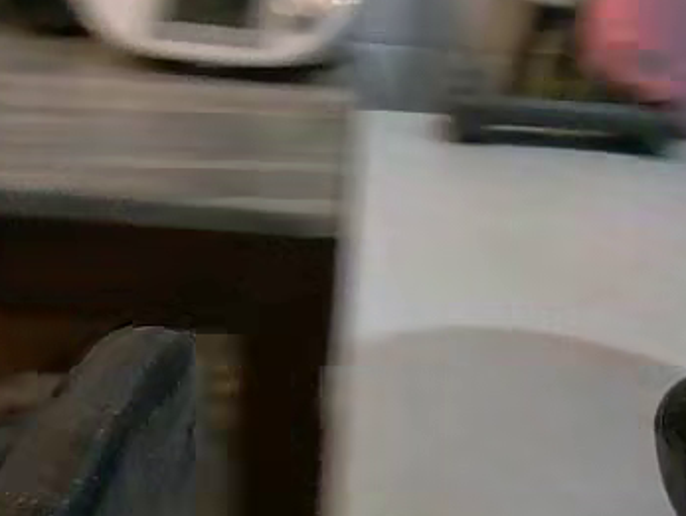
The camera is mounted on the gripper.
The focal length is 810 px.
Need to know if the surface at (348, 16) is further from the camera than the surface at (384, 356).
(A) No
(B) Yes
(B)
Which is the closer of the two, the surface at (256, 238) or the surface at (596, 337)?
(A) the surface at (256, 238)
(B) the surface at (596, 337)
(B)
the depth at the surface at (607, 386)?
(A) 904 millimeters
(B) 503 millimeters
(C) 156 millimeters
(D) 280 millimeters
(D)
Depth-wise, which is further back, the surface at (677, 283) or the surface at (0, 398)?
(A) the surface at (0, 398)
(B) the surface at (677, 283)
(A)
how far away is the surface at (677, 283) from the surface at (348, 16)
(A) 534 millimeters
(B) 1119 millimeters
(A)
